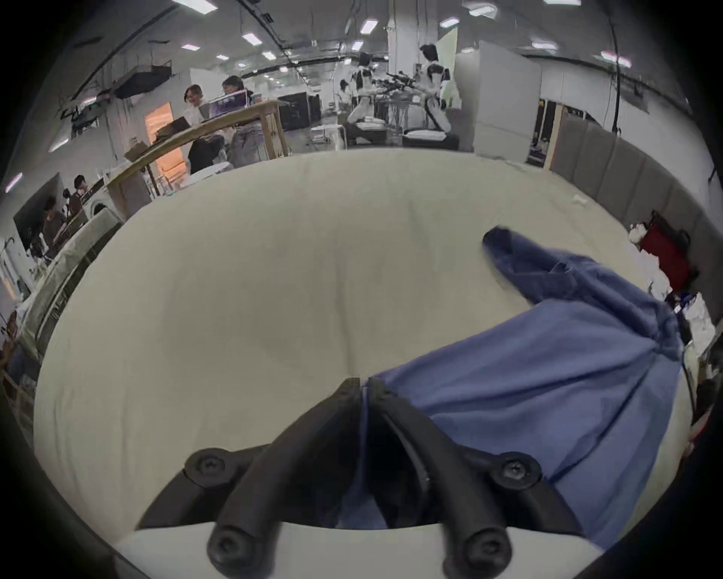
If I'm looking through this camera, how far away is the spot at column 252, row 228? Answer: about 28.3 cm
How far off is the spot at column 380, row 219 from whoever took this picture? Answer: about 27.9 cm
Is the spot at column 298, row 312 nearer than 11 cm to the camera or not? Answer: no
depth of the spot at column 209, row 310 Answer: about 18.3 cm
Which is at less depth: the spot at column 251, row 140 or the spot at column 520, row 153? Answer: the spot at column 251, row 140
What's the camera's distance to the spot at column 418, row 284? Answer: about 19.9 cm
